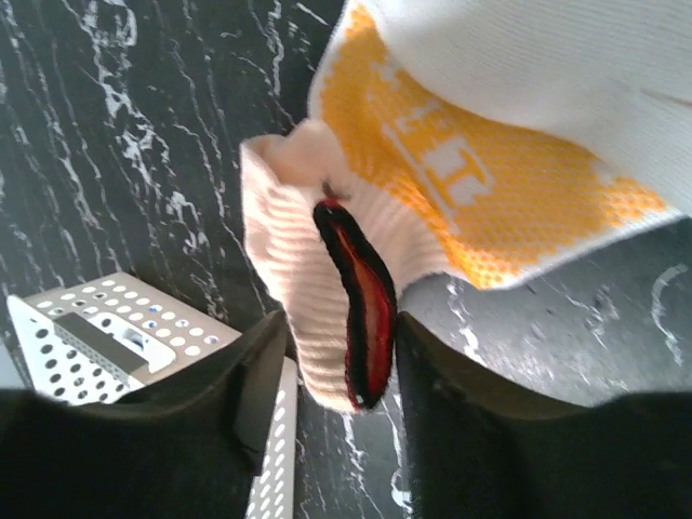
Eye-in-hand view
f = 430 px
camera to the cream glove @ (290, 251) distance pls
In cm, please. about 16.3 centimetres
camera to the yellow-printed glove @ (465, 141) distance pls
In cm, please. about 15.9 centimetres
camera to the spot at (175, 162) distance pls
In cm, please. about 27.7 centimetres
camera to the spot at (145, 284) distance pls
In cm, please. about 34.0 centimetres
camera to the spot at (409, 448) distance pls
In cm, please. about 12.1 centimetres
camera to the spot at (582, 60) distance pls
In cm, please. about 12.9 centimetres
